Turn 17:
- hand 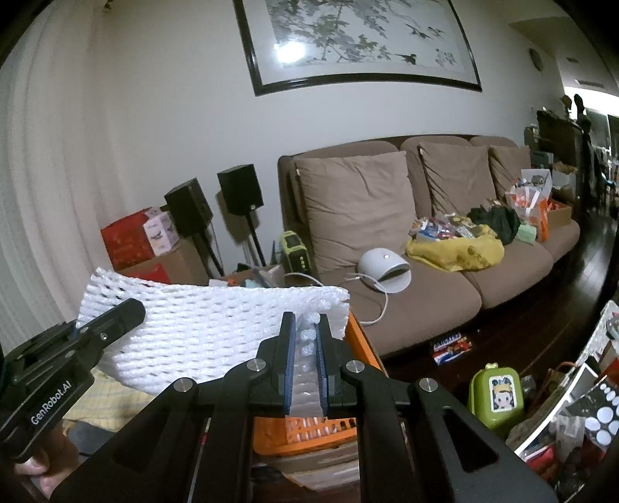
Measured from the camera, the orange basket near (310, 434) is 35.2 cm away.
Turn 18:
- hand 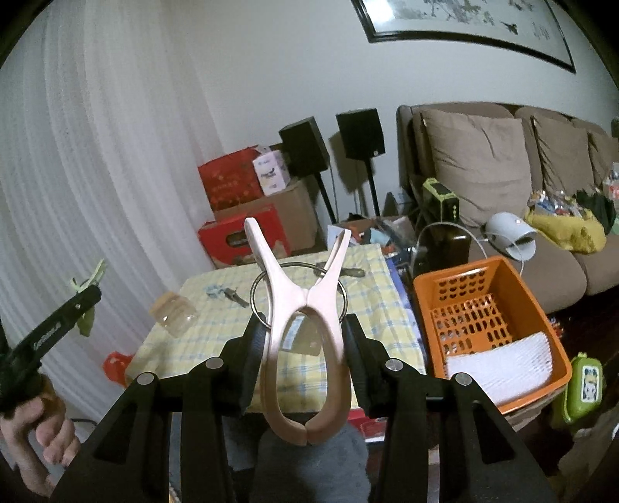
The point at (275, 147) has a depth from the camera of 101.0 cm.
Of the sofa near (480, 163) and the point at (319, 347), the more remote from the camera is the sofa near (480, 163).
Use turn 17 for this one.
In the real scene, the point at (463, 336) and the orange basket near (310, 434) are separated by 94.7 cm, point to point.
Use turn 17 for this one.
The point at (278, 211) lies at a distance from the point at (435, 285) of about 89.5 cm.
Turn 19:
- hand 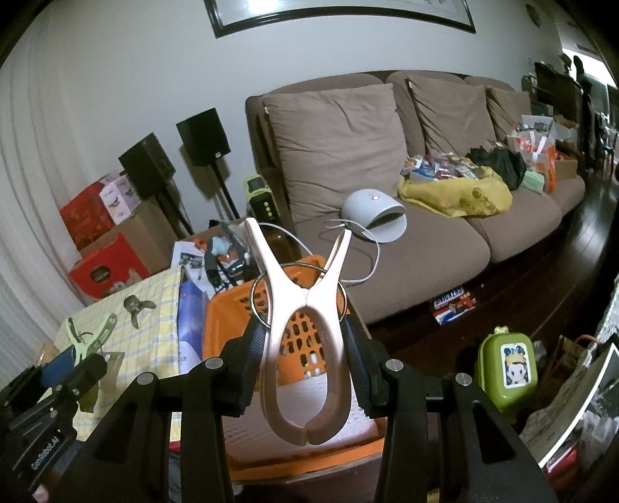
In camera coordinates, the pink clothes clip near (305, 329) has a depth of 41.4 cm.
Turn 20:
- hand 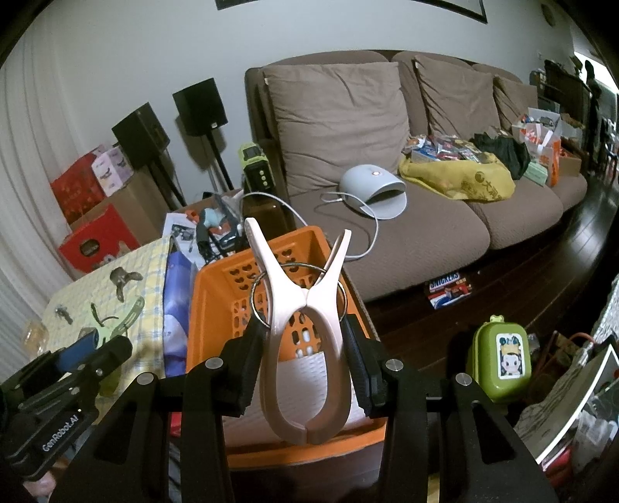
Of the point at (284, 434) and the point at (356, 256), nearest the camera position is the point at (284, 434).
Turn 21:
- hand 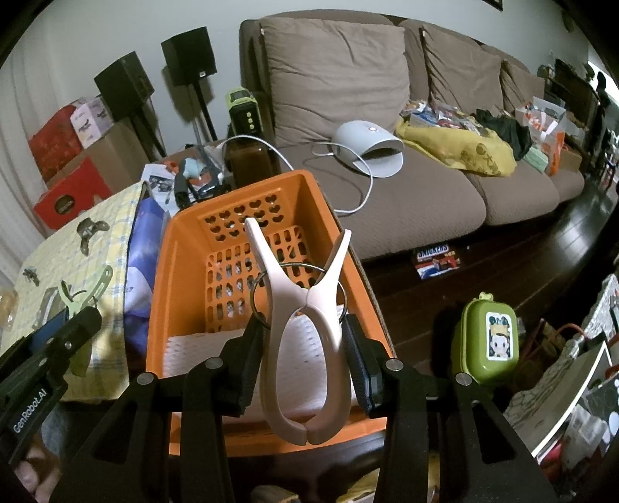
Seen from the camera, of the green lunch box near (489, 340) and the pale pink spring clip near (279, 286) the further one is the green lunch box.
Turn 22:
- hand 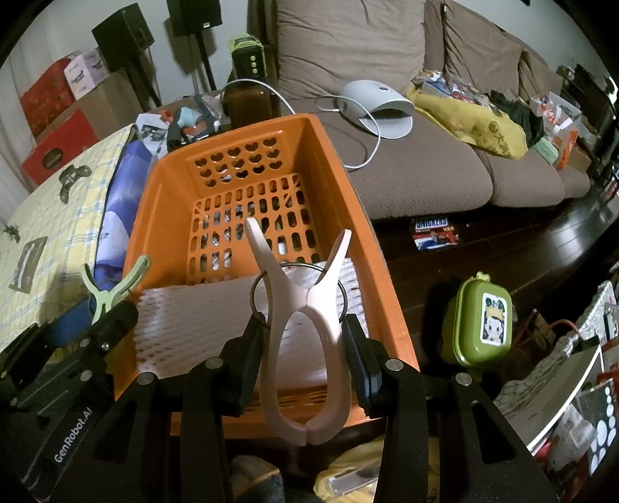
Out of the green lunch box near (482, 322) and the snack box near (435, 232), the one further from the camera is the snack box.
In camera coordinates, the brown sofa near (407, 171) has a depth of 45.1 cm.
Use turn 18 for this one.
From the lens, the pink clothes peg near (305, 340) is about 36.8 cm away.
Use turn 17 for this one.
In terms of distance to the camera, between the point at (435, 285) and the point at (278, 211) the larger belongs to the point at (278, 211).
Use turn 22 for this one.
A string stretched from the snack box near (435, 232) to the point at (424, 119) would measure 43.8 cm.
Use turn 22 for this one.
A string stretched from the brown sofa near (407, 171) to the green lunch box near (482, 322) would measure 42.1 cm.
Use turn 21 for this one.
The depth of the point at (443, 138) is 56.1 cm.
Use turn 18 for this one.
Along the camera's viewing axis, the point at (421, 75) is 80.7 cm out.
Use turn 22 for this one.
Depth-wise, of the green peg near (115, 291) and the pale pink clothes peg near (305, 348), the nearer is the green peg.
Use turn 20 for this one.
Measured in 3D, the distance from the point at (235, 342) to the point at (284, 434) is 5.5 cm.
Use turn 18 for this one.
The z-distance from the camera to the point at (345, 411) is 9.5 cm.
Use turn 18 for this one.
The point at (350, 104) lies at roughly 97.0 cm from the camera.
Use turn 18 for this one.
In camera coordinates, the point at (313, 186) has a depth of 121.7 cm.
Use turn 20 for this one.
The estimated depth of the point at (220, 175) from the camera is 110.7 cm.
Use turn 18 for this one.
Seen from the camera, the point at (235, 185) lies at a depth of 87.6 cm.
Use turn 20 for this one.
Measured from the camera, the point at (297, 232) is 39.7 cm away.
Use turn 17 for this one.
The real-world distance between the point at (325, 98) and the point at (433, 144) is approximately 64.1 cm.
